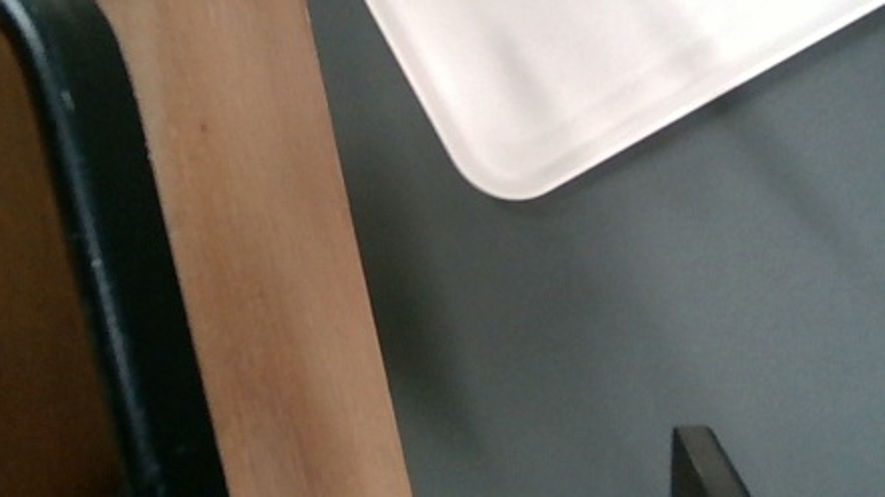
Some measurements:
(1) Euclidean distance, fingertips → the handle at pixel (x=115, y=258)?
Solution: approximately 7.4cm
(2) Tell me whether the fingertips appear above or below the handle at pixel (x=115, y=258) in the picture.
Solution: below
